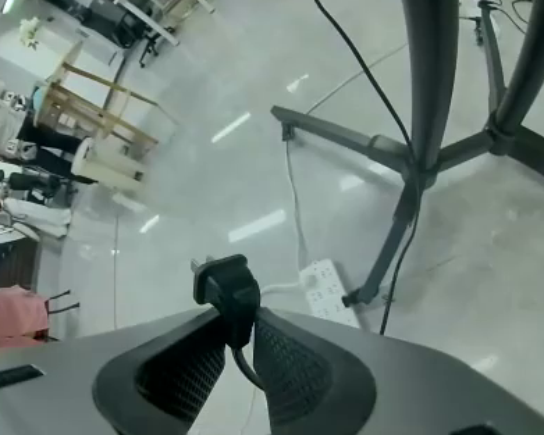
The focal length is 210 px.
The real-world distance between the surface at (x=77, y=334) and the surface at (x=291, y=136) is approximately 1964 mm.
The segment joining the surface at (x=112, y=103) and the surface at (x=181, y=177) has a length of 2665 mm.
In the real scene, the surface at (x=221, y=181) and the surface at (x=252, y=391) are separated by 612 mm, point to point.
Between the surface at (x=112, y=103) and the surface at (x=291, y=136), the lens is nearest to the surface at (x=291, y=136).
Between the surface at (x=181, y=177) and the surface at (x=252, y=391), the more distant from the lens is the surface at (x=181, y=177).
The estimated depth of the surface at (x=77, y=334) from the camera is 1081 mm.
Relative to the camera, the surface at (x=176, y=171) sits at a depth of 815 mm.
